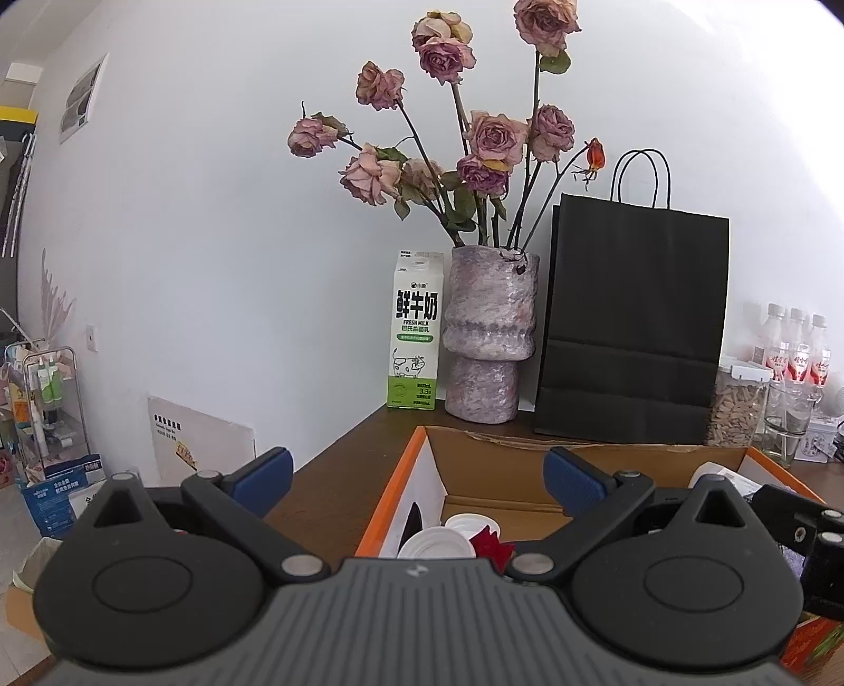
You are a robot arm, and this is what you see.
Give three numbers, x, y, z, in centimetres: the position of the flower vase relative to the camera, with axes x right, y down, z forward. (9.3, -5.2, 50.3)
